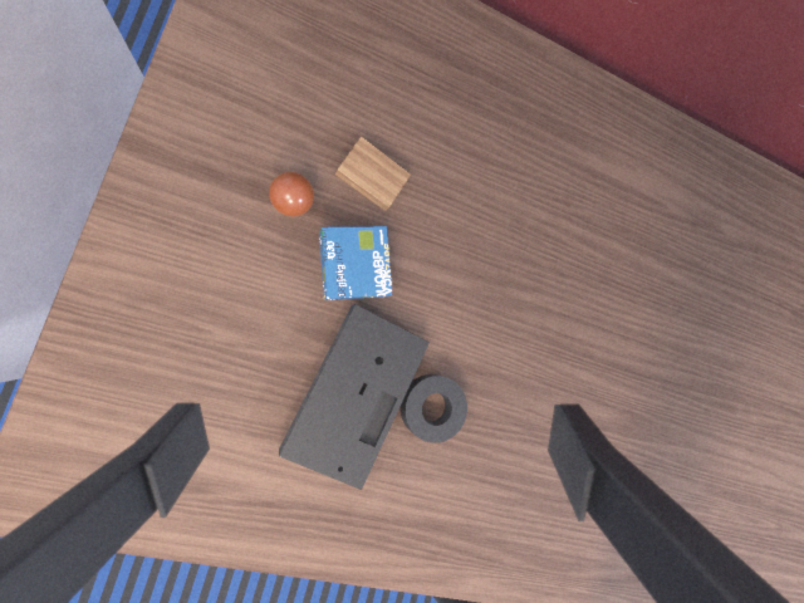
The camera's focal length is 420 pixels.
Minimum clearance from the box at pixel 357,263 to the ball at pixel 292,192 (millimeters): 21
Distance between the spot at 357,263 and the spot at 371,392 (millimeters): 122
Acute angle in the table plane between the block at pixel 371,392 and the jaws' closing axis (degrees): 63
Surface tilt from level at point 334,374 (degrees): 0
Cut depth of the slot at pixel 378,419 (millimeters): 7
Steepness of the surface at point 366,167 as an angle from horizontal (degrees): 0
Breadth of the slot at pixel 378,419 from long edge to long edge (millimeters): 17
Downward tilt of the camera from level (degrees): 73
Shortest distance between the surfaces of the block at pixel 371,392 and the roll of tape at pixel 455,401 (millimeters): 5
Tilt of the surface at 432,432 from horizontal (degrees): 1
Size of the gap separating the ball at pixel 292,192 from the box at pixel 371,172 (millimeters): 32
